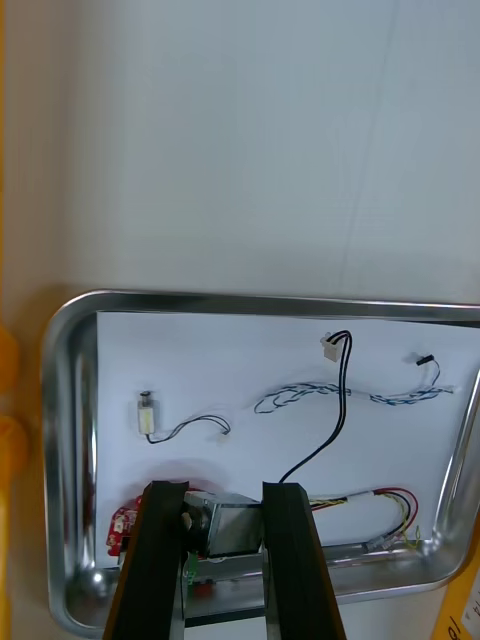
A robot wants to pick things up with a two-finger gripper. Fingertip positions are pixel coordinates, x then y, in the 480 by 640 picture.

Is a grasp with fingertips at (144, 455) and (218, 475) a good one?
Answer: No

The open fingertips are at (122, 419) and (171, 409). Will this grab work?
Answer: Yes

